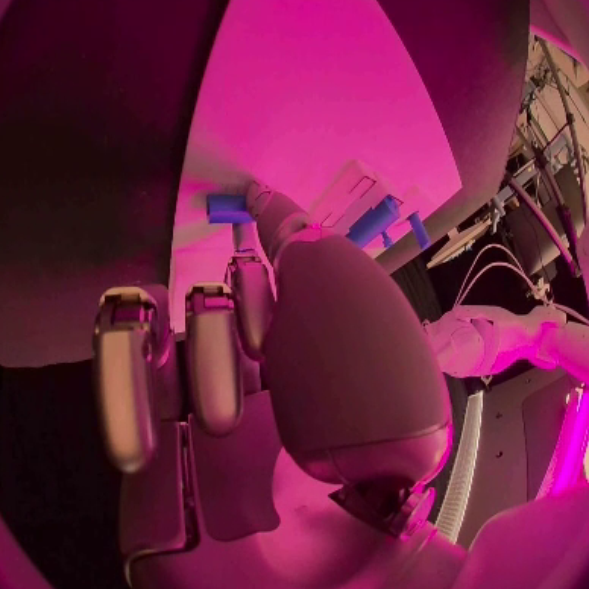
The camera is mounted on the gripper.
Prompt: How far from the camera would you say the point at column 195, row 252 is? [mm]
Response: The estimated depth of the point at column 195, row 252 from the camera is 145 mm.

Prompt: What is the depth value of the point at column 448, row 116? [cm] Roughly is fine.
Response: Along the camera's viewing axis, the point at column 448, row 116 is 11 cm out.

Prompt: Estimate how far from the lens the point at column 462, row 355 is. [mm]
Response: In camera coordinates, the point at column 462, row 355 has a depth of 293 mm.

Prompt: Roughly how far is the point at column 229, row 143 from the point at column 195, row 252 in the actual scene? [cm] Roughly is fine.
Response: Between the point at column 229, row 143 and the point at column 195, row 252, the distance is 8 cm.

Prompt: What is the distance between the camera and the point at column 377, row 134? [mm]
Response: The z-distance from the camera to the point at column 377, row 134 is 111 mm.

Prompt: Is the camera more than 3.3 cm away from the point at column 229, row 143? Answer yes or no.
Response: yes

